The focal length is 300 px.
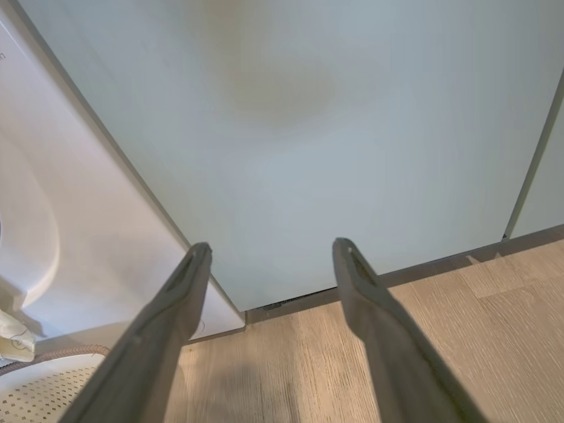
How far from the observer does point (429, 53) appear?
24.1cm

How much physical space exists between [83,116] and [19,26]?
69mm

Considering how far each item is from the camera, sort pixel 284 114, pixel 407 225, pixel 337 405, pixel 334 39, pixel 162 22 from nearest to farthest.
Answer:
pixel 162 22 → pixel 334 39 → pixel 284 114 → pixel 407 225 → pixel 337 405

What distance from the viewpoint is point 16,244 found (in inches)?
13.15

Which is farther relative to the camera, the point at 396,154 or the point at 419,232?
the point at 419,232

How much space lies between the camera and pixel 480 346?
433mm

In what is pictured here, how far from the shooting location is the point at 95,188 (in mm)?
277

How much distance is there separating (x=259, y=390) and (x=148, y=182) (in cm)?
36.9

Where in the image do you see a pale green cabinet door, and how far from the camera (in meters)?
(310, 115), 0.262 meters

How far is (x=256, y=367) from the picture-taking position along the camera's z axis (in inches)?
19.12

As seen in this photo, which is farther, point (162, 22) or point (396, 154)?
point (396, 154)

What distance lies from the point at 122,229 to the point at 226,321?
0.824 feet

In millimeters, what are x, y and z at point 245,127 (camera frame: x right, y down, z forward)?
(-32, -74, 259)

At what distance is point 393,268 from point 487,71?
28.6 cm

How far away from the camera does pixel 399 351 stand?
2.69 inches

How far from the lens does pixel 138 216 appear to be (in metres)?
0.309

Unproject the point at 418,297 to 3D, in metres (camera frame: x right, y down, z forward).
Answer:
(0.230, 0.147, 0.503)

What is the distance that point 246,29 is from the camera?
0.209 metres
